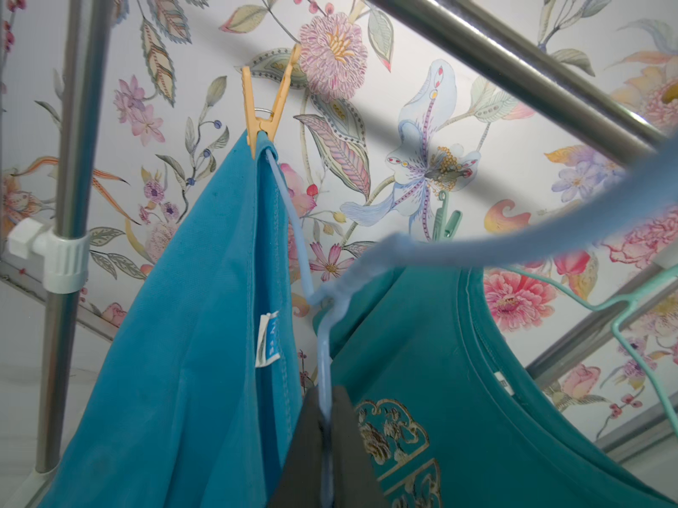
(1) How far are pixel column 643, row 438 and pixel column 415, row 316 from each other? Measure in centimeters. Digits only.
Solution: 51.5
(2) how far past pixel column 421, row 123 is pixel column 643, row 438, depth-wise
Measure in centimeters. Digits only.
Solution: 13.6
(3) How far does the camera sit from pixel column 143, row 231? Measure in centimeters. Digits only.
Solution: 50.6
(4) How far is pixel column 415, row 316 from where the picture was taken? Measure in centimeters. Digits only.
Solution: 34.6
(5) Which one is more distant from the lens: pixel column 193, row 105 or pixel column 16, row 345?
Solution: pixel column 16, row 345
